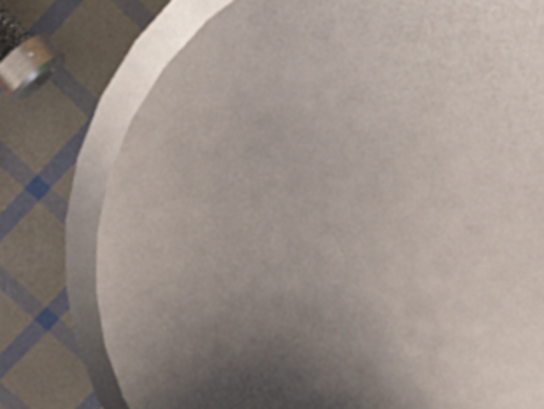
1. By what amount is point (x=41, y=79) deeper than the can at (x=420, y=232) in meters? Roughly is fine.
about 0.10 metres
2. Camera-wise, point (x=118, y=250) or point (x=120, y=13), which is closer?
point (x=118, y=250)
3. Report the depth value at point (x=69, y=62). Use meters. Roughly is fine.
about 0.18 metres
